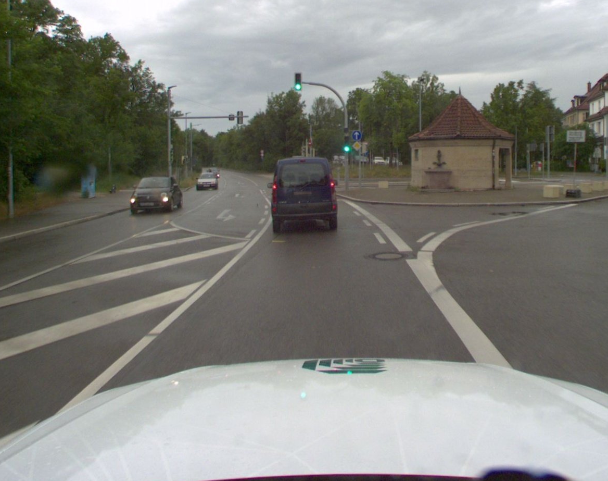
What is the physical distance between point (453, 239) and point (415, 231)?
1.38 metres

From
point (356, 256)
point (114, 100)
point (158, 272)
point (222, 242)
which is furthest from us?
point (114, 100)

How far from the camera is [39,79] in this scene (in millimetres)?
18553

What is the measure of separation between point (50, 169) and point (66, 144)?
7.14ft

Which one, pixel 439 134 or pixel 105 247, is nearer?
pixel 105 247

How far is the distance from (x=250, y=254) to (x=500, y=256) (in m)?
4.52

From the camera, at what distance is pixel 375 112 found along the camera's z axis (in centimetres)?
5515

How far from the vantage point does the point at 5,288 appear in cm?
774

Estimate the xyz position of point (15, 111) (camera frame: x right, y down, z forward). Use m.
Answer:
(-8.92, -4.01, 15.95)

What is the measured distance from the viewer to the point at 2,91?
15.9 meters

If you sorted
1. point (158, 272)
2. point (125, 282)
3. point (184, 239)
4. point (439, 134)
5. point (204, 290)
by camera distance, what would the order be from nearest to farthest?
point (204, 290), point (125, 282), point (158, 272), point (184, 239), point (439, 134)

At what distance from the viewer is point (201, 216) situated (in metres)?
17.6

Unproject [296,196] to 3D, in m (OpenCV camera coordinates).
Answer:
(-0.12, -1.02, 11.62)

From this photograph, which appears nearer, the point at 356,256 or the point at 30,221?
the point at 356,256

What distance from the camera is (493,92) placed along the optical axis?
2062 inches

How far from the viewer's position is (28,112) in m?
16.0

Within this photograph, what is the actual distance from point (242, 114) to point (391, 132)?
21.5 meters

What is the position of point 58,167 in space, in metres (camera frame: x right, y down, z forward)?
(-18.60, -5.67, 39.51)

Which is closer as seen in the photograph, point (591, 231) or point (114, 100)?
point (591, 231)

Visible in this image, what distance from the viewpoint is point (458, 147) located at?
76.9 feet

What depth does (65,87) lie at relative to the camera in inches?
1457

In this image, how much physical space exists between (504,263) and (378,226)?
508cm

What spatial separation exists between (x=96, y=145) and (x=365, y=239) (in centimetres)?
3877
